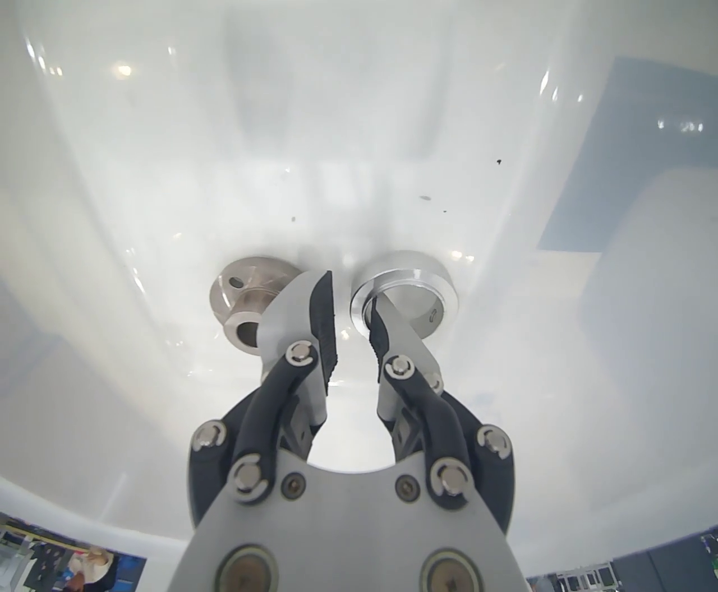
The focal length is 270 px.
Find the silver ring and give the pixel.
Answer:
(431,306)

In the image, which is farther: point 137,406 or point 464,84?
point 137,406

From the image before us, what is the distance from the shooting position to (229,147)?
97mm

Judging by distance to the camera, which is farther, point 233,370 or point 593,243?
point 233,370

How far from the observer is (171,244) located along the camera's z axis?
12.4cm

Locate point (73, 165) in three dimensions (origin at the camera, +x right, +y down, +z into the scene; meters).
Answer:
(-0.114, -0.055, 0.101)

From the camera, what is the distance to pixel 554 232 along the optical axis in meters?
0.109

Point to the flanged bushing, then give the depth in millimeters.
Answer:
(242, 297), 121 millimeters

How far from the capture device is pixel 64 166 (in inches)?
3.99

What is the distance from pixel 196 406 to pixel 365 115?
0.244m

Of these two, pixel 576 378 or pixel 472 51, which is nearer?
pixel 472 51

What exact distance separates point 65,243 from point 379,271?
157 millimetres

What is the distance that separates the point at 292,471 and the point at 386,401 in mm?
38

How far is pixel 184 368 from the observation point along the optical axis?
188mm

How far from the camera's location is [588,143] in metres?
0.088

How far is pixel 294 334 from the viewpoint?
0.090m

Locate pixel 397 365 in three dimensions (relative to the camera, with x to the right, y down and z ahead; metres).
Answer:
(0.016, 0.022, 0.089)

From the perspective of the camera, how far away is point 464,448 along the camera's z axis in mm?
67

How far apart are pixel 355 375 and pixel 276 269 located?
0.318ft
